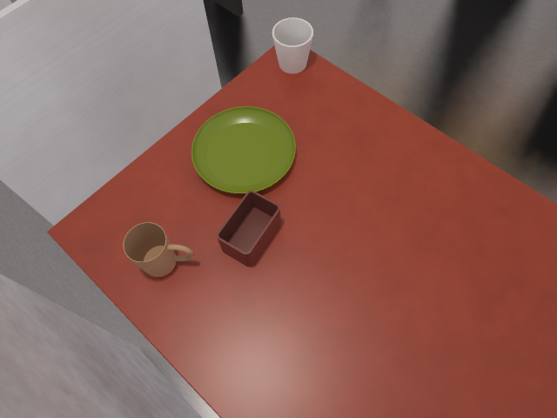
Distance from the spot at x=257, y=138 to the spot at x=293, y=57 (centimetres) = 20
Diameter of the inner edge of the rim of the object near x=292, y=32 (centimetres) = 8
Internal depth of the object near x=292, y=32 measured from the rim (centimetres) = 9
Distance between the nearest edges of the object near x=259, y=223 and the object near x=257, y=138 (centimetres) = 2
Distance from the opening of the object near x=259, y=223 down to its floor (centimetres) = 6
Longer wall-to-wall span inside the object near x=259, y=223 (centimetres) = 11
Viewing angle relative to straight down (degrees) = 27
